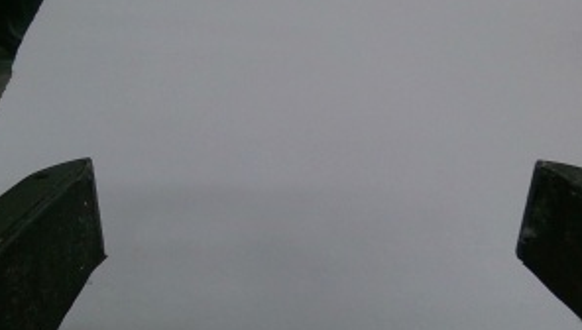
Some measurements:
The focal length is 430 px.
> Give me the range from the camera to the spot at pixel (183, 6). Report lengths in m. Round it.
~0.26 m
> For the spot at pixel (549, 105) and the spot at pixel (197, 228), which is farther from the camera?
the spot at pixel (549, 105)
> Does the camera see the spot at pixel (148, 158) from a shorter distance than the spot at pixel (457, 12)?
yes
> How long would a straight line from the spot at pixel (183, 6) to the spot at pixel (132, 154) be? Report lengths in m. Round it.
~0.13 m
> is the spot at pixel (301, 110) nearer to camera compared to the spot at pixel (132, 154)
no
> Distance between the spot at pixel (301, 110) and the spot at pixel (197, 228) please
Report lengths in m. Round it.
~0.08 m
